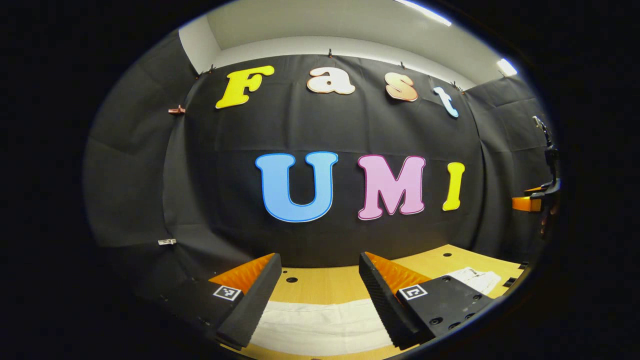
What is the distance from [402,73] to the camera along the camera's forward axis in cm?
67.7

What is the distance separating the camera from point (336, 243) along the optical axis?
66.9 cm

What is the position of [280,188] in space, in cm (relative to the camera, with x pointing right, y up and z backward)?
(-15.8, -2.4, -62.5)

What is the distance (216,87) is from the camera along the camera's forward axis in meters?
0.595

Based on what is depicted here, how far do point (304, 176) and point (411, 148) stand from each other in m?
0.525

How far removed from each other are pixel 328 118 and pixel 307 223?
0.516 metres

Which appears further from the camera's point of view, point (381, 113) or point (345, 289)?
point (381, 113)

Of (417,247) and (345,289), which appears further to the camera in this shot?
(417,247)

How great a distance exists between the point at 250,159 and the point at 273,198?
209 millimetres

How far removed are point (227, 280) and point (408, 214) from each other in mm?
760

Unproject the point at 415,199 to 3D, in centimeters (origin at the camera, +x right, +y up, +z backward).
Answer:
(45.3, -9.0, -65.4)

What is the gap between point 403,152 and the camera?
25.88 inches

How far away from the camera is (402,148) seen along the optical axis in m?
0.657

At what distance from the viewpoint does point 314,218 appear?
635 millimetres

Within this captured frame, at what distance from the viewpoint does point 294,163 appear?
0.628 m

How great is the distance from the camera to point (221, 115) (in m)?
0.604

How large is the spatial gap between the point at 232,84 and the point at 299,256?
104.9cm

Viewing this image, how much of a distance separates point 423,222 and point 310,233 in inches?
22.28

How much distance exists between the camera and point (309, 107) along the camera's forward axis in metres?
0.633

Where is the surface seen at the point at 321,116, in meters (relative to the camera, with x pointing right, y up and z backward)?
(0.007, 0.328, -0.637)
